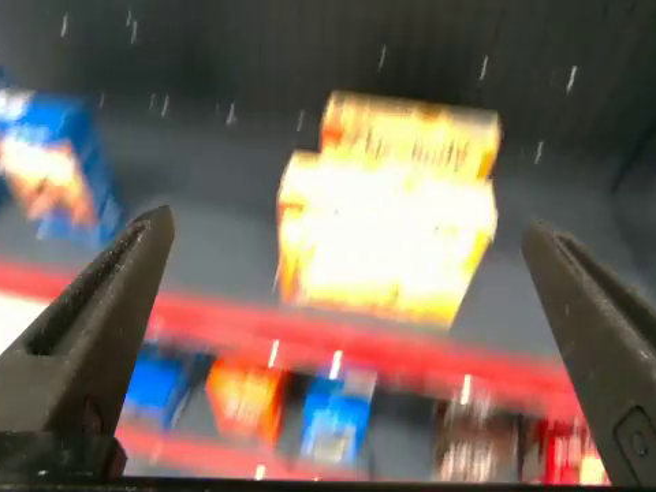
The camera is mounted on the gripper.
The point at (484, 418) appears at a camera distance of sixty-six centimetres.
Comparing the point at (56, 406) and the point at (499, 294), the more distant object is the point at (499, 294).
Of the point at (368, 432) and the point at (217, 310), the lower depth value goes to the point at (217, 310).
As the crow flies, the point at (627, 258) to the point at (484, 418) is thirty centimetres.
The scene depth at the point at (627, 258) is fifty-two centimetres.
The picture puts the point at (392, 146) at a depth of forty-six centimetres.
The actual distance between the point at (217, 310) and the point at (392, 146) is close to twenty-four centimetres.
